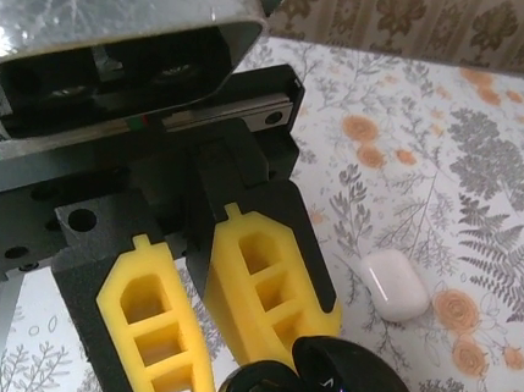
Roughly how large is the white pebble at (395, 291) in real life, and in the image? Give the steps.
Physical span ~ 6.0 cm
Edge pixels: (372, 252), (412, 318)
Span in pixels = sqrt((412 - 372)**2 + (318 - 252)**2) = 77 px
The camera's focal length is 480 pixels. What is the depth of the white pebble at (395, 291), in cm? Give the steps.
Distance from the camera = focal length * physical span / span in pixels = 480 * 6.0 / 77 = 37.4 cm
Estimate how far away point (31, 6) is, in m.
0.056
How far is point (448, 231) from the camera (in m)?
0.437
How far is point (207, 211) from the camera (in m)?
0.124
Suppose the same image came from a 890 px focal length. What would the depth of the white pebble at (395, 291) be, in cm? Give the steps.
Distance from the camera = focal length * physical span / span in pixels = 890 * 6.0 / 77 = 69.4 cm
